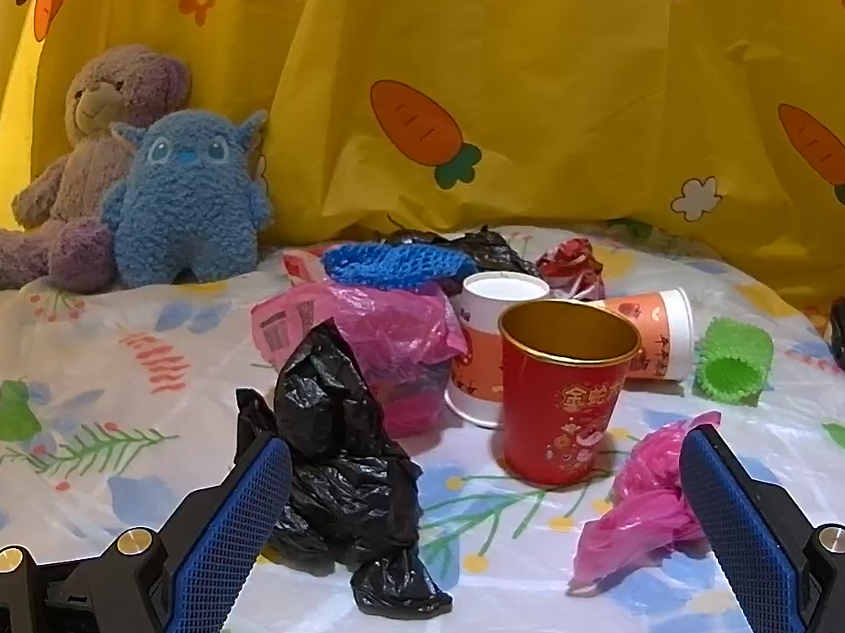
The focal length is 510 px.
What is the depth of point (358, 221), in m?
0.57
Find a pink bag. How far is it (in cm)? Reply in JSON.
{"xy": [406, 337], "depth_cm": 24.1}
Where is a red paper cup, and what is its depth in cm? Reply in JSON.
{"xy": [569, 421], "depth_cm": 23.9}
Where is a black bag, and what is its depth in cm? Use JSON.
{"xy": [354, 508], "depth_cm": 18.5}
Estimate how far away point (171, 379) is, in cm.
31.8
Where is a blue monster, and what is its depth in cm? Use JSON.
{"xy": [186, 212], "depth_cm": 46.2}
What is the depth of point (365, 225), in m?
0.58
